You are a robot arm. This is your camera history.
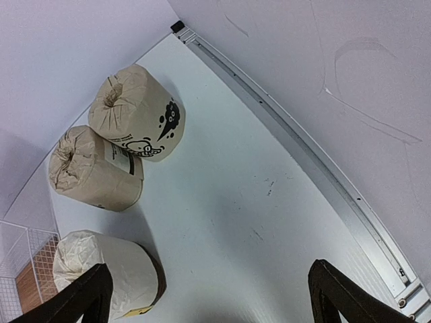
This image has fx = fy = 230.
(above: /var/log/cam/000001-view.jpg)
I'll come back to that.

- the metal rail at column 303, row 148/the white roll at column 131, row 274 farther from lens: The metal rail
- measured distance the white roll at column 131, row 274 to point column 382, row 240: 29.9 cm
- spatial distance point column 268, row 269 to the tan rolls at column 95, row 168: 24.6 cm
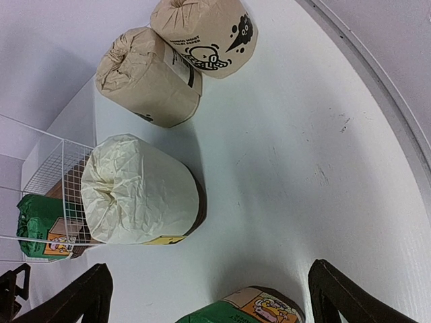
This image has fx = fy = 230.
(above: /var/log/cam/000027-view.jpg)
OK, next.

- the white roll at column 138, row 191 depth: 19.1 cm
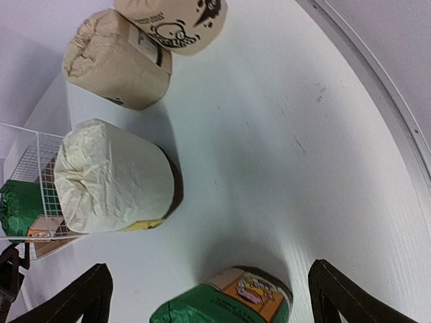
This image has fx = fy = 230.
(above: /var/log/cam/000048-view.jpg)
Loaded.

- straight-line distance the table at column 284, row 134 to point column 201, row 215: 13.0 cm
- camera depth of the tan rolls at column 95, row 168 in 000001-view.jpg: 26.7 cm
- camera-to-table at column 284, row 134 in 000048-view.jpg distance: 23.1 cm
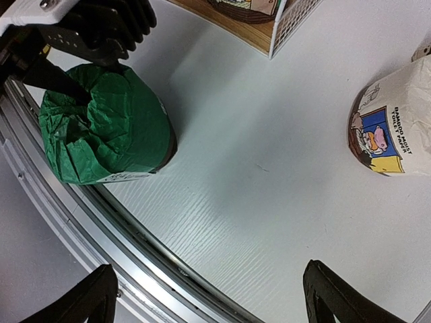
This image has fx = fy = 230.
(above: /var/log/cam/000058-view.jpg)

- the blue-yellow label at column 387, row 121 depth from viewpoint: 16.3 cm
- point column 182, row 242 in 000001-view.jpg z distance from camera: 30.4 cm
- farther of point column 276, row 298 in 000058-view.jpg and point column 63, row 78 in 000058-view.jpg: Point column 276, row 298 in 000058-view.jpg
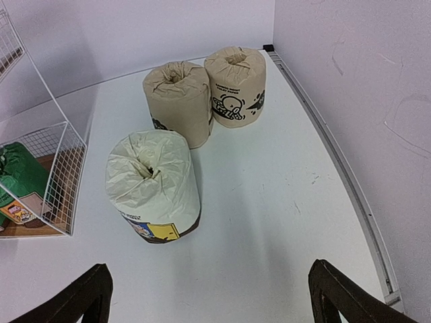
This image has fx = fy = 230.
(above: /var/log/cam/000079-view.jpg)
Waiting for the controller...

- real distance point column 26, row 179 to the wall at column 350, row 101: 53.3 cm
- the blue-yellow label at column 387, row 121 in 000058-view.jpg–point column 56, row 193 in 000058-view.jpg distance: 40.9 cm
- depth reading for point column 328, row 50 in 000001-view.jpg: 13.9 cm
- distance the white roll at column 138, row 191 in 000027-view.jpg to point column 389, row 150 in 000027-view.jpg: 24.9 cm
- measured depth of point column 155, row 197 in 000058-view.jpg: 27.5 cm
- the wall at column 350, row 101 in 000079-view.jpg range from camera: 33.4 cm
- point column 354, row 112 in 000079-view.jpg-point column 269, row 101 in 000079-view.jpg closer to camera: Point column 354, row 112 in 000079-view.jpg
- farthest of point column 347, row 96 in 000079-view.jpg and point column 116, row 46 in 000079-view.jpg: Point column 116, row 46 in 000079-view.jpg
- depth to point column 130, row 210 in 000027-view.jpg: 18.5 cm
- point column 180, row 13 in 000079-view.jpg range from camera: 50.5 cm
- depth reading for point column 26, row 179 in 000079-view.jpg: 27.2 cm
